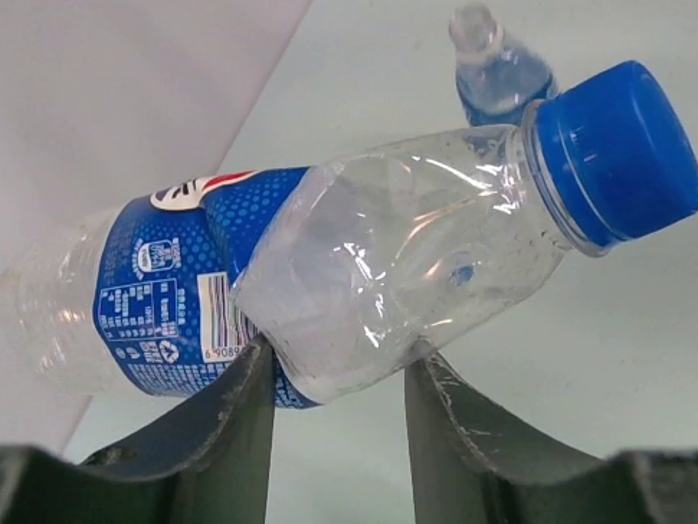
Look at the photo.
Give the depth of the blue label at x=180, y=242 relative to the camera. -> about 16 centimetres
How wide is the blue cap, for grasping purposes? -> about 2 centimetres
